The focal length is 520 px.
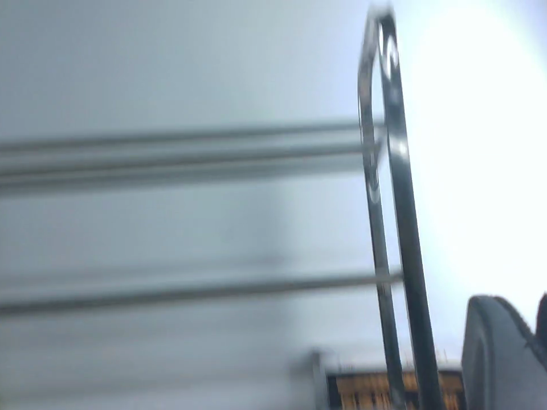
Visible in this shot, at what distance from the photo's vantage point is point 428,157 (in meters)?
0.931

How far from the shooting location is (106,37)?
102.0cm

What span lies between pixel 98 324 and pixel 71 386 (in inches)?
4.17

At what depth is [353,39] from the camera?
100.4cm

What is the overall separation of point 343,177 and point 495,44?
0.398m

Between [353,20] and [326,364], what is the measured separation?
0.650 meters

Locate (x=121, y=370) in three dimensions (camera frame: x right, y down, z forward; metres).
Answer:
(-0.254, 0.278, 0.889)

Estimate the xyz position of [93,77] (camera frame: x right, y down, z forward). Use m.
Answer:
(-0.336, -0.238, 1.007)

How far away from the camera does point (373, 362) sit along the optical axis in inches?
34.15

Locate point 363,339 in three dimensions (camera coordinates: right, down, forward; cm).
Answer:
(15.4, 23.1, 87.5)

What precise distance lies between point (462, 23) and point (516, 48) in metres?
0.114

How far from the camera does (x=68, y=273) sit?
0.930 metres

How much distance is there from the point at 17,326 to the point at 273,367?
0.440 meters

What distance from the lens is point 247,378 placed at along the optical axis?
875 millimetres

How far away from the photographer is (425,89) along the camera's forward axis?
960 mm

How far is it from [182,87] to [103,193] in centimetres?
24.5

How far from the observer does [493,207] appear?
0.909 m

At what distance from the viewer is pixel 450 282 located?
0.877m
